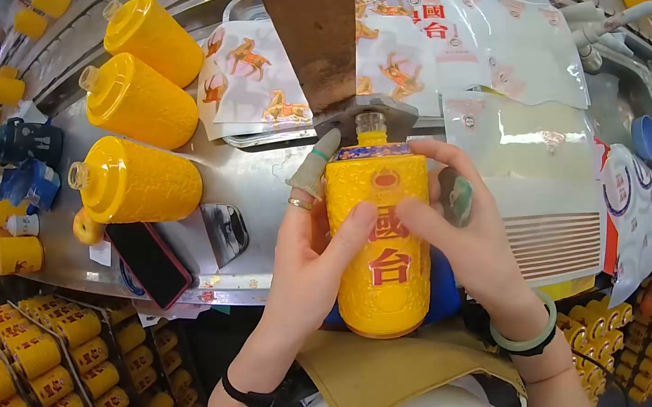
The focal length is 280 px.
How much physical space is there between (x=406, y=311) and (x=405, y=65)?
0.298 metres

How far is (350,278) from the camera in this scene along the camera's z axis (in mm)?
220

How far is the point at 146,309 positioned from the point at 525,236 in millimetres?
877

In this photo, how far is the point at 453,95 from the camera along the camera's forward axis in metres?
0.307

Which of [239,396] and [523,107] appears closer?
[239,396]

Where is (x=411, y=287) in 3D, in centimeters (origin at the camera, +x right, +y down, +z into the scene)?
(6.8, 6.7, 20.8)

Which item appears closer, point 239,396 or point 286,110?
point 239,396

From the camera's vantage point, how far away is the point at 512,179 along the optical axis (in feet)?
0.980

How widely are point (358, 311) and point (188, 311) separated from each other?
60.5cm

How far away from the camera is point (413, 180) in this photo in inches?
7.86

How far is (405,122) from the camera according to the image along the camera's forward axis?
32.6 cm

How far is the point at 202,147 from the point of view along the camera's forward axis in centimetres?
35.9

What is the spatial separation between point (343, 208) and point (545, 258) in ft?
1.032

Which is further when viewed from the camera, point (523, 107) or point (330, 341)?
point (523, 107)

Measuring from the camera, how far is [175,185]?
0.291 metres

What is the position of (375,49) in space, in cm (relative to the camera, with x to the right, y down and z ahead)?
(6.5, -20.9, 33.2)

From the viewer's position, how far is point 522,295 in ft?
0.572

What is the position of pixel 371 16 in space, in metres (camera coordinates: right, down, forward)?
(0.062, -0.270, 0.329)

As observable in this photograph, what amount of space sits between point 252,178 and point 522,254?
0.372 m

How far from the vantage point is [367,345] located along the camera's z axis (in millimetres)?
244

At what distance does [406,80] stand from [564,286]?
38.4 centimetres
